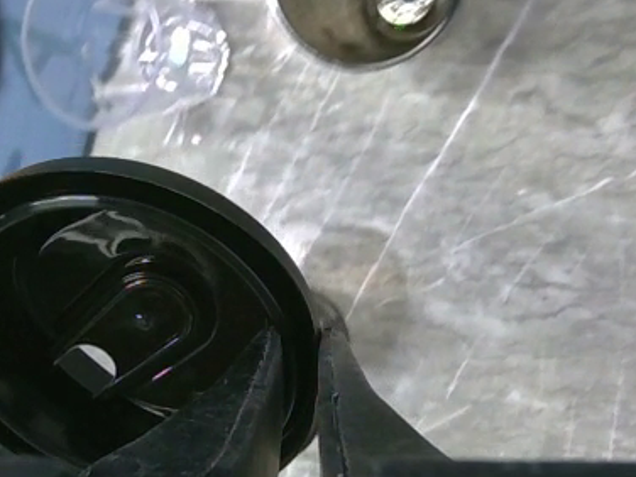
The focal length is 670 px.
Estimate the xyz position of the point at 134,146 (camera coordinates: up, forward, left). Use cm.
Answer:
(6.1, 44.4, 12.2)

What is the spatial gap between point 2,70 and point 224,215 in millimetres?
398

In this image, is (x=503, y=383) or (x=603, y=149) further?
(x=503, y=383)

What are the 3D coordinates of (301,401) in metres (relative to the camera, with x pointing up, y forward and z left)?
(-0.037, 0.151, 0.004)

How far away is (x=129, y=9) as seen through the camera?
42.3cm

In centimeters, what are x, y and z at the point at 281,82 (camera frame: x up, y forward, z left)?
(9.3, 40.2, 2.2)

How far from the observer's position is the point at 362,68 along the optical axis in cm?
28.6

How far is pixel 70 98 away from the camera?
449mm

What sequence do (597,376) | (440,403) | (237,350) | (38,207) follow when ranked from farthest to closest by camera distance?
1. (440,403)
2. (597,376)
3. (237,350)
4. (38,207)

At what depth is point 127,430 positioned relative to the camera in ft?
0.570

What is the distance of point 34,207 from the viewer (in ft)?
0.448

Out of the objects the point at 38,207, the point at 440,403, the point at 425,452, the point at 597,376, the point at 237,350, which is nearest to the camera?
the point at 425,452

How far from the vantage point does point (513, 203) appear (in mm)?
370

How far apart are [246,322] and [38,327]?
54 mm

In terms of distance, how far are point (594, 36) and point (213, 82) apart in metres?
0.219

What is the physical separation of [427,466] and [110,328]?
0.141 meters

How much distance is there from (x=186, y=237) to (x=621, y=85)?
0.924 ft

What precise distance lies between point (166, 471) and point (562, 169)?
0.329 meters

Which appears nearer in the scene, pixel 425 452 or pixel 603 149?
pixel 425 452

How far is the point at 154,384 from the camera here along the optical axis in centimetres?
17.3

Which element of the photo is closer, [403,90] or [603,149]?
[603,149]

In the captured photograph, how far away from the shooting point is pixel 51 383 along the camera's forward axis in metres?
0.168

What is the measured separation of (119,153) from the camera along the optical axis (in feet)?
1.472
